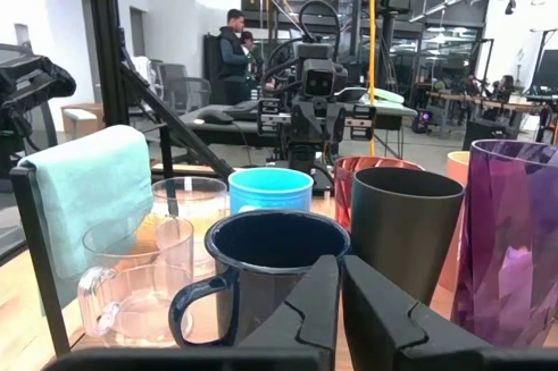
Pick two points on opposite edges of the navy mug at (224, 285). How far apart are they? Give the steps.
True size ≈ 13.2 cm
Edge pixels: (171, 328), (312, 214)
Apparent size = √((312 − 171)² + (328 − 214)²) = 181 px
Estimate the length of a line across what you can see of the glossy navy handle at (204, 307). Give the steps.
True size ≈ 4.1 cm
Edge pixels: (169, 309), (236, 307)
Apparent size = √((236 − 169)² + (309 − 307)²) = 67 px
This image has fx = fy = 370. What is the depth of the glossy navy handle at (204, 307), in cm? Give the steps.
Distance = focal length × true size ÷ apparent size = 370 × 4.1 ÷ 67 = 22.6 cm
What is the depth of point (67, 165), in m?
0.23
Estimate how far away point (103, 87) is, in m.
0.67
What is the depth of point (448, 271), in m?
0.37
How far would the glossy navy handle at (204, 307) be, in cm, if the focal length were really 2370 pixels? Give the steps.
Distance = focal length × true size ÷ apparent size = 2370 × 4.1 ÷ 67 = 145.0 cm
